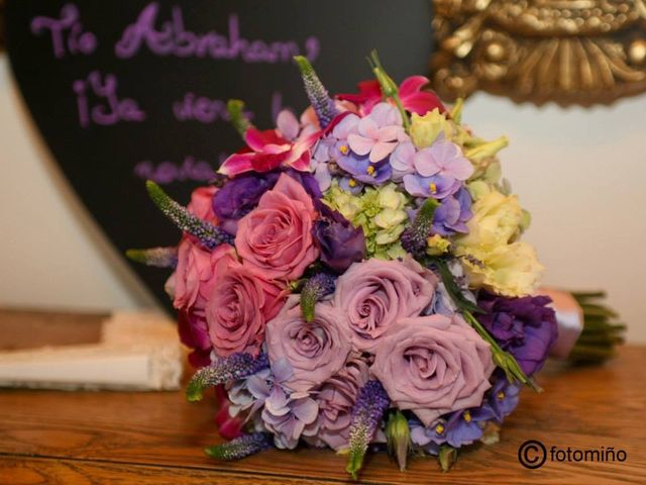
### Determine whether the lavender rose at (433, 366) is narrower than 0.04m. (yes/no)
no

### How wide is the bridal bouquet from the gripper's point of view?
0.254m or so.

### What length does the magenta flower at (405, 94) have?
0.065m or so.

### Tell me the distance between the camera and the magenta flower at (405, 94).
It's about 0.812m away.

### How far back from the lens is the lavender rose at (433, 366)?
About 0.736m.

